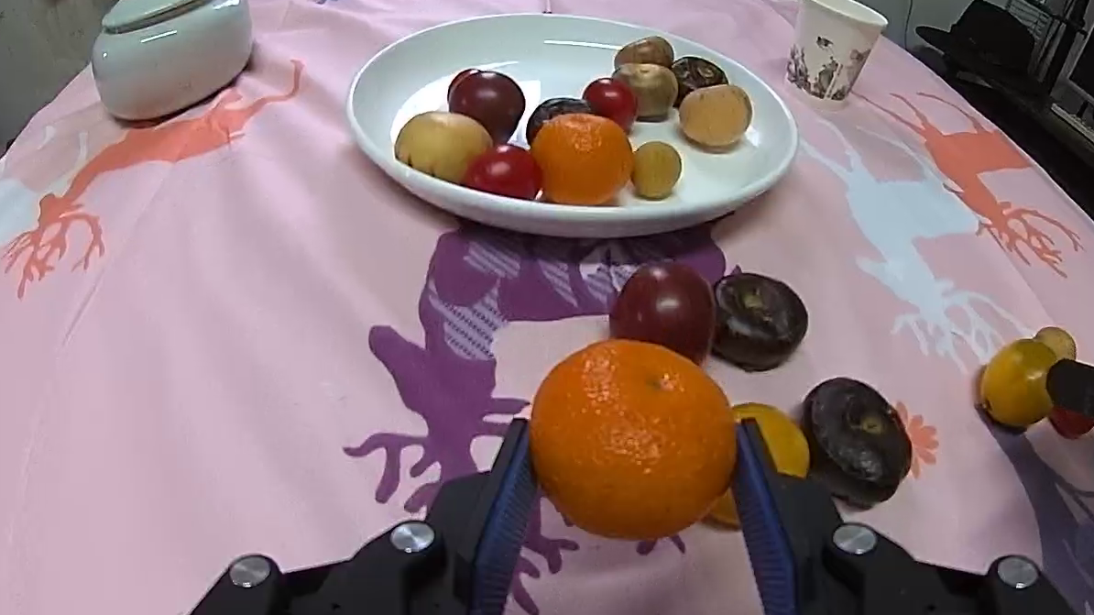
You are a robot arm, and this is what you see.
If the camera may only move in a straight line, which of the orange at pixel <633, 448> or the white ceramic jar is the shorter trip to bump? the orange
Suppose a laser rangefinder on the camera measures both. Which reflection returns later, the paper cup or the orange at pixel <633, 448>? the paper cup
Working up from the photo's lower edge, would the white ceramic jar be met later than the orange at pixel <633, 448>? yes
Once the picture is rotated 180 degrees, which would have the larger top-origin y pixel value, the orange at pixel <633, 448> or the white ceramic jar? the white ceramic jar
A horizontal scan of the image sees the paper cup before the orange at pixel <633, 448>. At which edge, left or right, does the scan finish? left
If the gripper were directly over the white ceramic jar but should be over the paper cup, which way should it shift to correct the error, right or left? right
